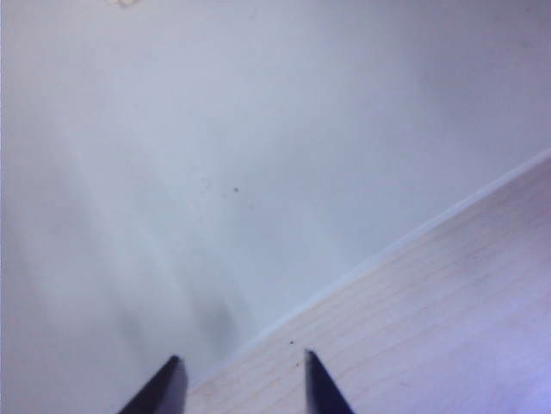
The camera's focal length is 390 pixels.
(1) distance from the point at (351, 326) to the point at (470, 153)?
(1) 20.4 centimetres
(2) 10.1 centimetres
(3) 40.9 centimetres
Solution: 2
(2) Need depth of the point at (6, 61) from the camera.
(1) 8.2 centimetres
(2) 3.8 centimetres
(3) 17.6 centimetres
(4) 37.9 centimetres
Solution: 3
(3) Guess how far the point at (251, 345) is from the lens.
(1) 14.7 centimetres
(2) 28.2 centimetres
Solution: 1
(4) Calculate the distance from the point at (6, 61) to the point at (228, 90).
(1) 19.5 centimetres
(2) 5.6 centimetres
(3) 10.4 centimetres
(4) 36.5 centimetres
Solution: 3
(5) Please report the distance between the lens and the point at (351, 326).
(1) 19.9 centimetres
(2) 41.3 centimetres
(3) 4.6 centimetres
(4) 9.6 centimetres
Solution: 1
